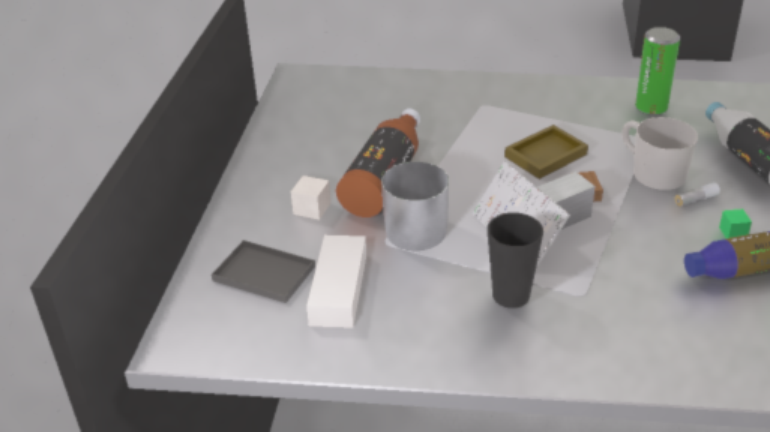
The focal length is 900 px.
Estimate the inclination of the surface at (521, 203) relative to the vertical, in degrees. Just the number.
36
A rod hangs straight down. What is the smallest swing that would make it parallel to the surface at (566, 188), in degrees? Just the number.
89
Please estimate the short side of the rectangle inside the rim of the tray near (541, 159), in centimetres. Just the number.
6.0
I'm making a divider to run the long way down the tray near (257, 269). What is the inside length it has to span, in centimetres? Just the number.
10.2
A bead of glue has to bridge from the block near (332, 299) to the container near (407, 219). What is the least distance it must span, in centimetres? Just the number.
3.6
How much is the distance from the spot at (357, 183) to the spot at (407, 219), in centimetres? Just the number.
10.2
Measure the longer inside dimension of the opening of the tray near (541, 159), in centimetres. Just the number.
8.7
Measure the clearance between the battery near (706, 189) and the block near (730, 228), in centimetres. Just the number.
5.3
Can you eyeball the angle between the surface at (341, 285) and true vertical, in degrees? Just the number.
90
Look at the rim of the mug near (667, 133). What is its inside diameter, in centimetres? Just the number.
8.3
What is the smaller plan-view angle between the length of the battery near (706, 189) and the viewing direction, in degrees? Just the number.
68
